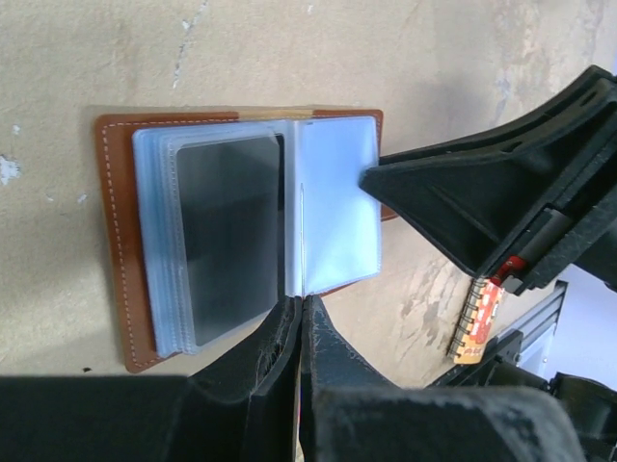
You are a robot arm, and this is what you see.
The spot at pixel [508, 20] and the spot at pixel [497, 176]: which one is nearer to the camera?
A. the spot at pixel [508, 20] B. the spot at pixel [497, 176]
B
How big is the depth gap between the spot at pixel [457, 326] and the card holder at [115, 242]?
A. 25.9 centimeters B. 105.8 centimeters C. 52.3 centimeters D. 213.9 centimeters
A
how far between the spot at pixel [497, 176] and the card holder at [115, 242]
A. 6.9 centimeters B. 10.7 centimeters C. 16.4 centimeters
C
